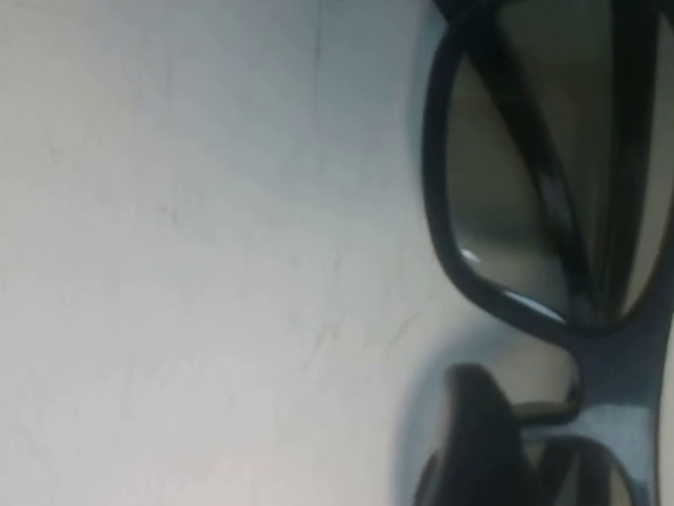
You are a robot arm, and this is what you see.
How long would a straight line from the point at x=553, y=266 to the point at x=383, y=131 be, in inches? Reply in plain English.
It comes to 1.7 inches.
How far does the point at x=306, y=359 lie from the point of view of this shot, in inches? Reply in plain English.
I'd estimate 6.9 inches.
What's the distance from my viewpoint to the point at x=362, y=469, in inches? Reply in plain English.
I'd say 7.2 inches.
please estimate depth for the point at x=383, y=131
(Unit: inches) Reply in plain English.
Somewhere near 6.6 inches.
